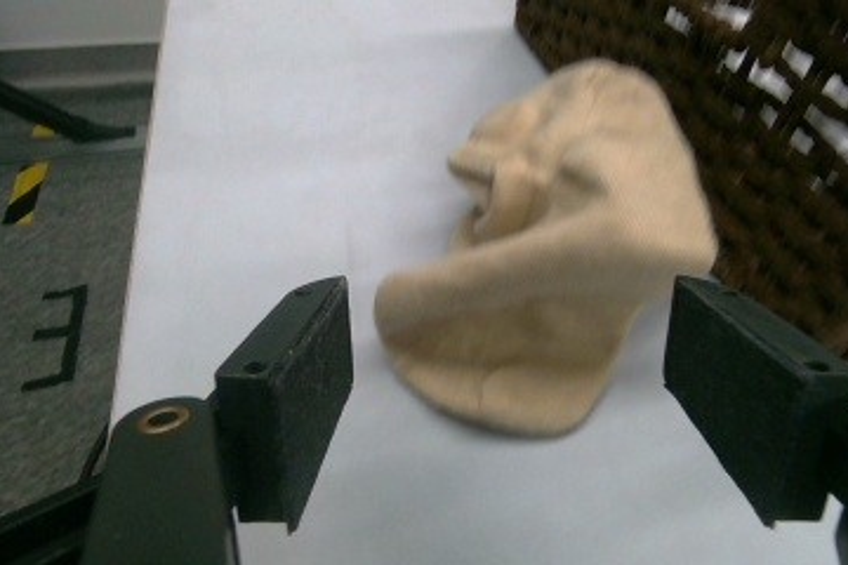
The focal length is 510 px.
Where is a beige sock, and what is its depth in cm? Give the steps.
Position in the image: (502, 321)
Endpoints: (426, 396), (667, 107)
Apparent size = √((667 − 426)² + (396 − 107)²) = 376 px
Actual size ≈ 11.8 cm
Distance from the camera = focal length × actual size ÷ apparent size = 510 × 11.8 ÷ 376 = 16.0 cm
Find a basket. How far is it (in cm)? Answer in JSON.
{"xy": [809, 83], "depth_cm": 14.9}
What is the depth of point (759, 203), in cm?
17.2
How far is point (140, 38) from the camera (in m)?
1.288
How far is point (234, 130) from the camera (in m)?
0.233
